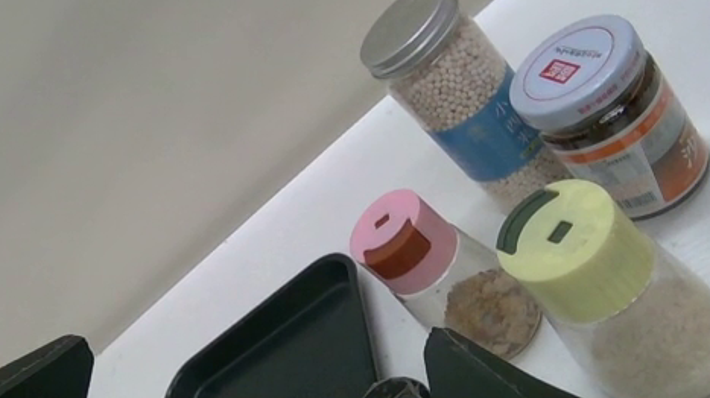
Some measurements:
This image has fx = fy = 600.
I'd like to know which is nearer the camera: the pale lid near (569, 243) or the pink-capped bottle.
The pale lid is in front.
Measure the pink-capped bottle for me, longest side.
It measures roughly 115 mm.
How about the pale lid near (569, 243), does it exceed 20 mm across? Yes or no?
yes
closer one? the pink cap / the blue label
I'd say the pink cap.
How wide does the hand have to open to take the pink cap?
I'd estimate 53 mm.
